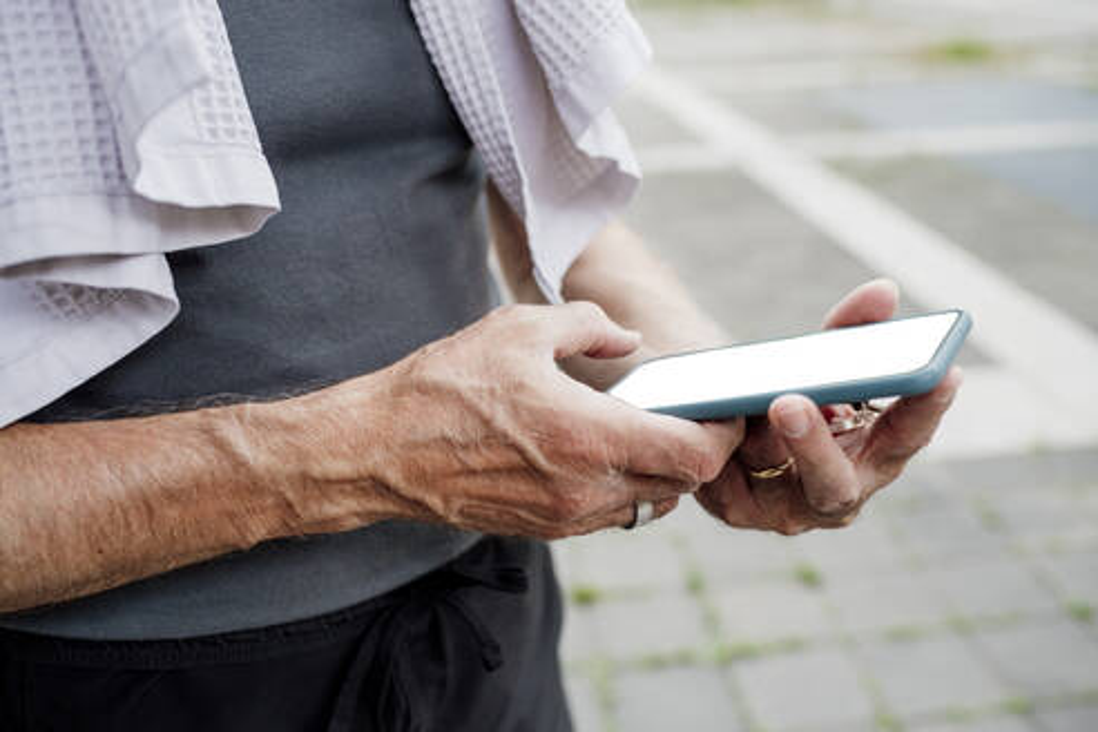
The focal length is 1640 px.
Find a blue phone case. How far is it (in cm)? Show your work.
Pixel: (842, 387)
Edge pixels: (655, 409), (962, 342)
Span in the image = sqrt((962 - 655)^2 + (409 - 342)^2) = 314 px
True span ≈ 12.2 cm
Depth = focal length * true span / span in the image = 1640 * 12.2 / 314 = 63.7 cm
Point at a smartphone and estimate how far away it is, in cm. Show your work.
Pixel: (802, 369)
Edge pixels: (614, 396), (962, 342)
Span in the image = sqrt((962 - 614)^2 + (396 - 342)^2) = 352 px
True span ≈ 14.3 cm
Depth = focal length * true span / span in the image = 1640 * 14.3 / 352 = 66.6 cm
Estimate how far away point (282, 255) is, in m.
0.675
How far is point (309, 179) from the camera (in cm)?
67.7
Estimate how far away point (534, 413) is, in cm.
63.3
